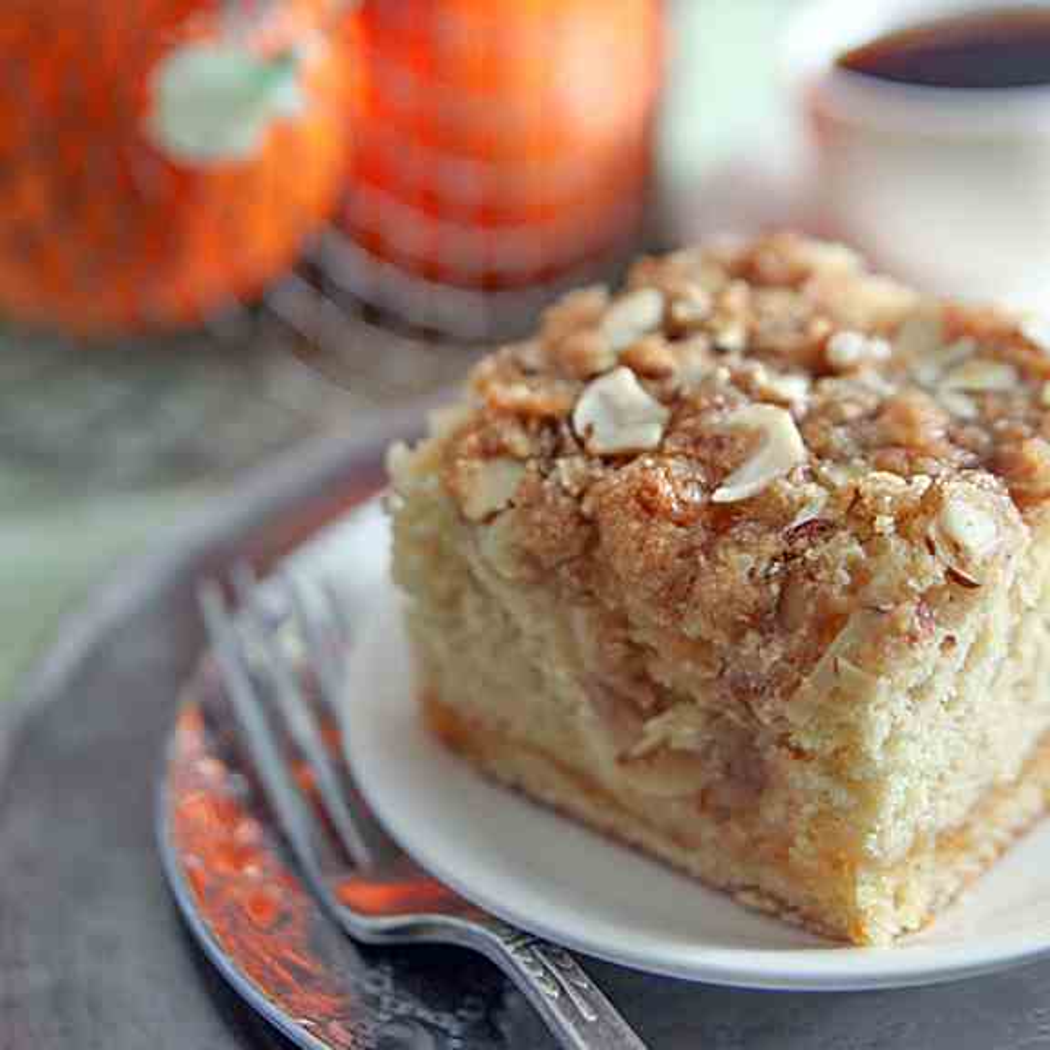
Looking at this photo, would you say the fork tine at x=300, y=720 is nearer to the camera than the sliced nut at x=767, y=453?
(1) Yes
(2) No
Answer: 2
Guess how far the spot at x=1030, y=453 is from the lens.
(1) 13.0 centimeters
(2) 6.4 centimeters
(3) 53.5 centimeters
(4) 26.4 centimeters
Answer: 4
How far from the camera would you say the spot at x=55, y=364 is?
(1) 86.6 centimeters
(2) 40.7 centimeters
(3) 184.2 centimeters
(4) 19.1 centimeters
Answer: 2
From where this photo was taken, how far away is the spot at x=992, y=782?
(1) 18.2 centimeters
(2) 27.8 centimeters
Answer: 2
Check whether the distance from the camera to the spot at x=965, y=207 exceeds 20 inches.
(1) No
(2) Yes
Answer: 1
